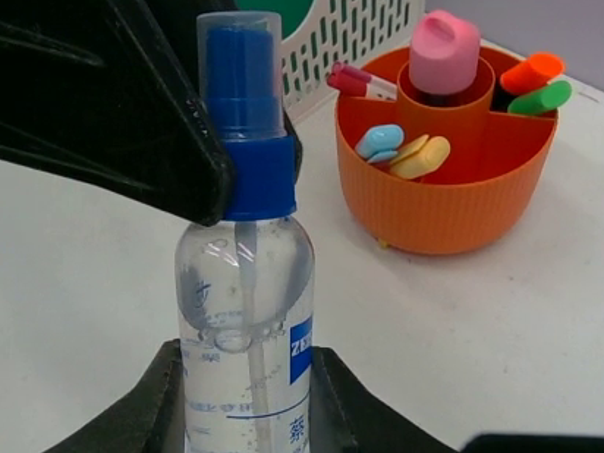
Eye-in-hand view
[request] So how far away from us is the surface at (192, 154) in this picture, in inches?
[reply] It's roughly 4.6 in from the lens.
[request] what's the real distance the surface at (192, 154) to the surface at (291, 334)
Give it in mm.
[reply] About 44 mm apart.
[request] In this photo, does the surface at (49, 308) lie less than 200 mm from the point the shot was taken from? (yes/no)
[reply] no
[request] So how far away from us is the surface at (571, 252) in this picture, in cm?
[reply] 43.9 cm from the camera.
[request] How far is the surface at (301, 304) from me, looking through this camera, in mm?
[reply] That's 128 mm.
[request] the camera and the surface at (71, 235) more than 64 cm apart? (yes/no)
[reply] no
